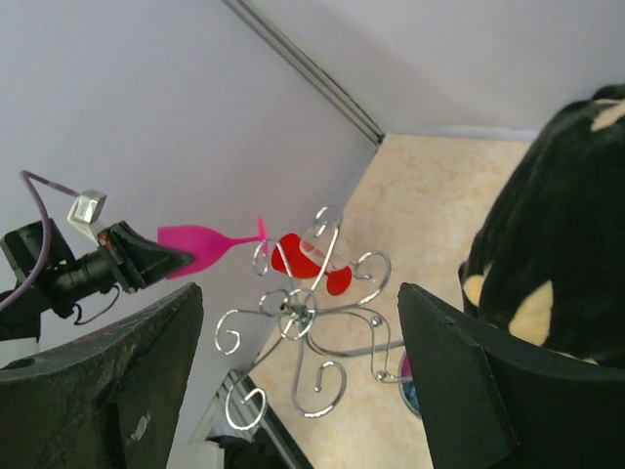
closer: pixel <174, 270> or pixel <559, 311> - Pixel <559, 311>
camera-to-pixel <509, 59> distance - 0.559 meters
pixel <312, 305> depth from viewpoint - 0.413 meters
